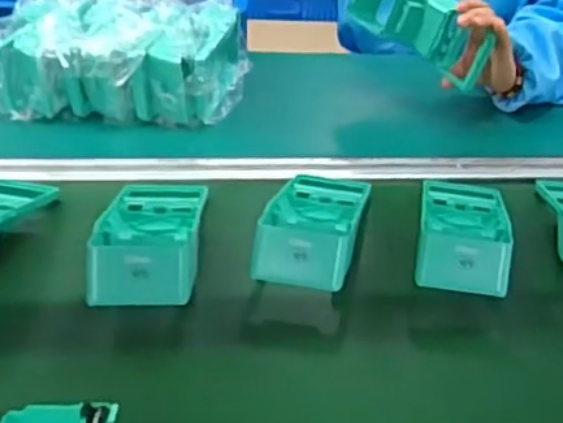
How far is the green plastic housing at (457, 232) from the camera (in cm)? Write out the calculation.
Opposite edges: (465, 184), (466, 293)
Actual size: about 10.3 cm
Size in the image = sqrt((466 - 465)^2 + (293 - 184)^2) = 109 px
Focal length: about 730 px
Distance = focal length * actual size / size in the image = 730 * 10.3 / 109 = 69.0 cm
